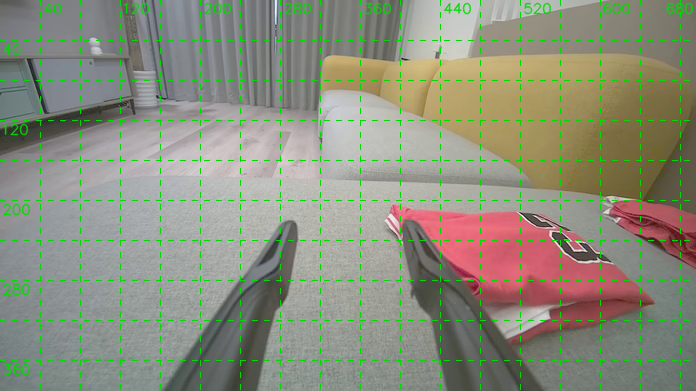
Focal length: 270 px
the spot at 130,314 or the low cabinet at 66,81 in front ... The spot at 130,314
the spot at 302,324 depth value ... 196 millimeters
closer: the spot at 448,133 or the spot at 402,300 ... The spot at 402,300
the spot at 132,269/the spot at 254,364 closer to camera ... The spot at 254,364
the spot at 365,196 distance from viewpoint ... 397 millimeters
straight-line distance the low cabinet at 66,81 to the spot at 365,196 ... 2406 millimeters
